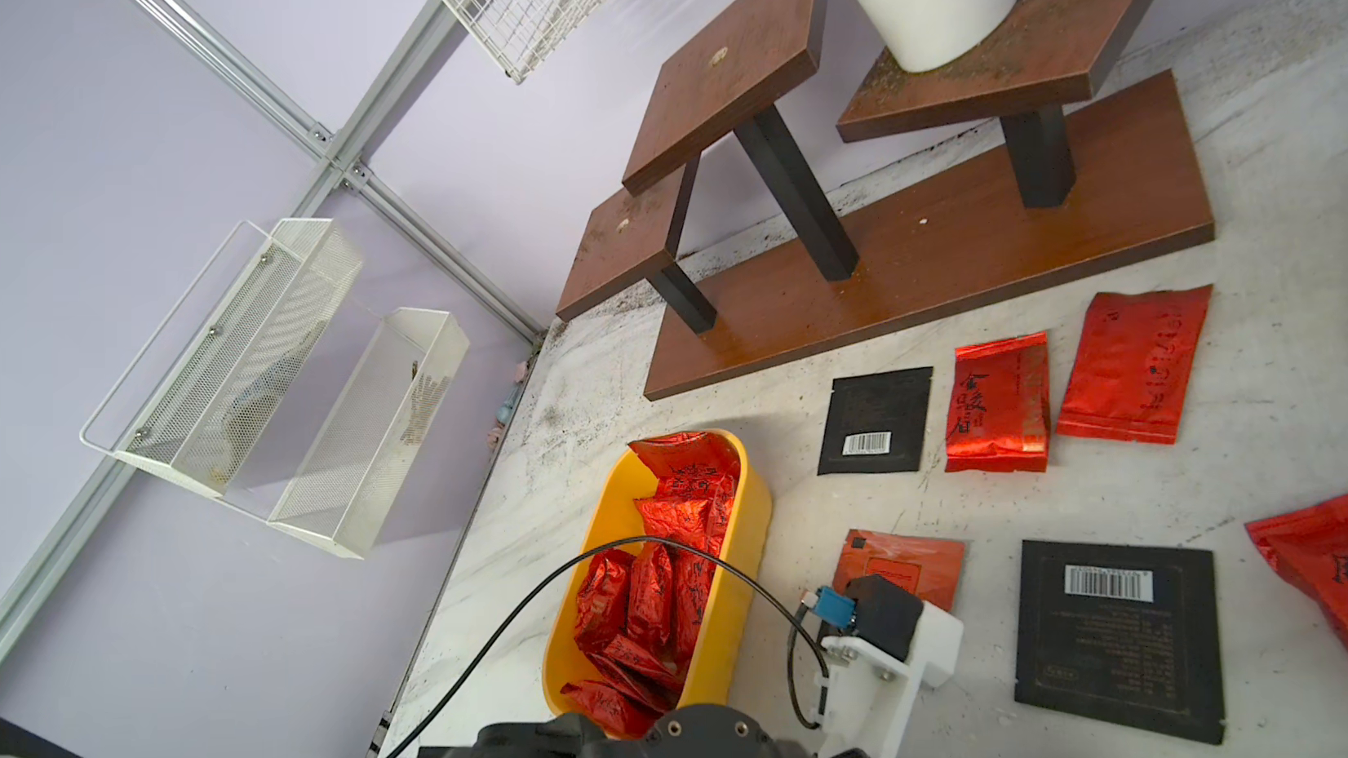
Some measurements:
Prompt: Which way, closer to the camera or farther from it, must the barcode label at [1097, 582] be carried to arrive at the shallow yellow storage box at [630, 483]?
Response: Farther.

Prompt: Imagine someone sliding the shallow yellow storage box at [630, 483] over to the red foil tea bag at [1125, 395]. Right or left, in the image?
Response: Right.

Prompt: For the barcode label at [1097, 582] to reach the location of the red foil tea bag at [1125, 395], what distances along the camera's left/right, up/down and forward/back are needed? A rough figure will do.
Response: Right 0.04m, up 0.10m, forward 0.03m.

